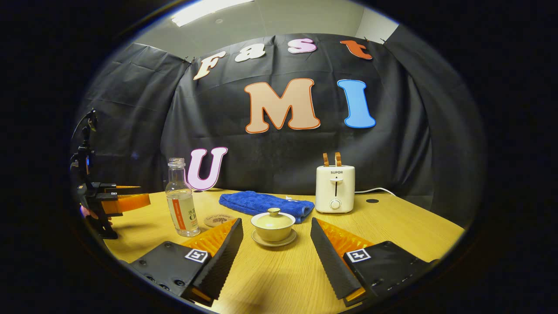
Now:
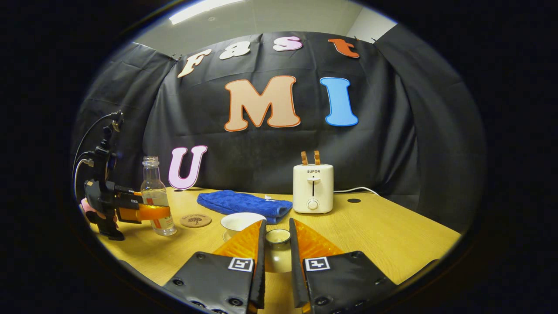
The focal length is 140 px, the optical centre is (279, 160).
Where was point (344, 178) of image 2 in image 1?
[362, 179]
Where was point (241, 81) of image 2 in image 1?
[260, 84]
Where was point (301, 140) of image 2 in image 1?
[321, 142]
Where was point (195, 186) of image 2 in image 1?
[215, 186]
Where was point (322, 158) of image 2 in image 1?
[343, 160]
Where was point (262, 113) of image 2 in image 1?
[282, 115]
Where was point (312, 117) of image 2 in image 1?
[331, 119]
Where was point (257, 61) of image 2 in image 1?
[274, 64]
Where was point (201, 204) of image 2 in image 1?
[223, 204]
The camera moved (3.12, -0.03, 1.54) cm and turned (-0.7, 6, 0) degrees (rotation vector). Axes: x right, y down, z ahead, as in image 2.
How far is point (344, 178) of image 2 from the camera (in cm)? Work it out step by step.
Match in image 1: (362, 179)
Lens distortion: too large to triangulate
Depth by eye ~ 61.4 cm
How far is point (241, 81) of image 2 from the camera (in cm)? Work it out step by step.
Match in image 1: (260, 84)
Lens distortion: too large to triangulate
Depth by eye ~ 64.9 cm
